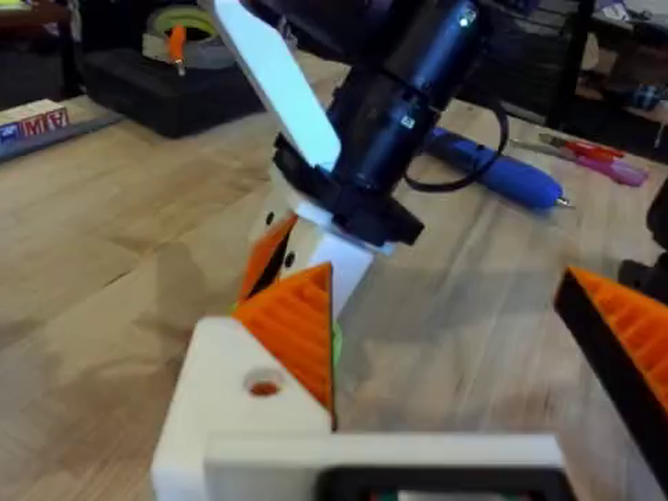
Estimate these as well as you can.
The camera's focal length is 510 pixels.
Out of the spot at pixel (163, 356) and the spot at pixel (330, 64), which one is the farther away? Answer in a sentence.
Comparing the spot at pixel (330, 64) and the spot at pixel (163, 356), the more distant object is the spot at pixel (330, 64).

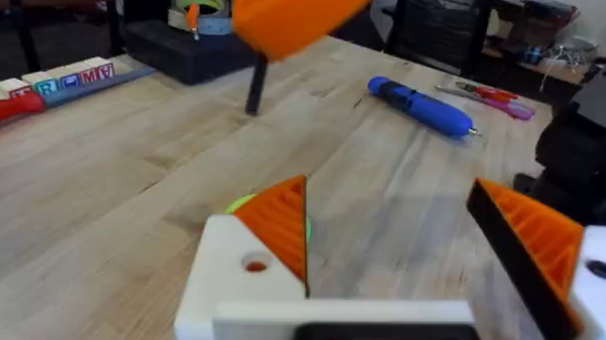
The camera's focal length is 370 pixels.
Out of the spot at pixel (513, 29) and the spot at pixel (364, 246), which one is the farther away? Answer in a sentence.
Comparing the spot at pixel (364, 246) and the spot at pixel (513, 29), the more distant object is the spot at pixel (513, 29).

